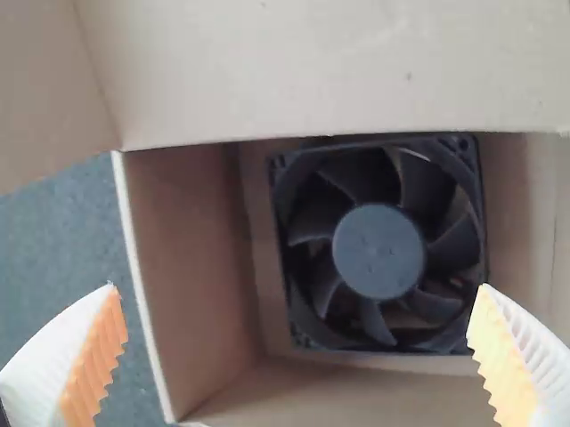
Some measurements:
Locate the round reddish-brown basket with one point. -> No round reddish-brown basket in view, so I can't say.
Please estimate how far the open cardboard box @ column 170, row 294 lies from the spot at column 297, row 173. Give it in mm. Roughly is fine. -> 77mm
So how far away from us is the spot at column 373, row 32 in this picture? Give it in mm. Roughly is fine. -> Approximately 122mm.
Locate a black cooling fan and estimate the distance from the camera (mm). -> column 379, row 242, 206mm
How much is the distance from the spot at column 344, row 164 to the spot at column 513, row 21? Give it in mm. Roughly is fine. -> Roughly 113mm in a straight line.
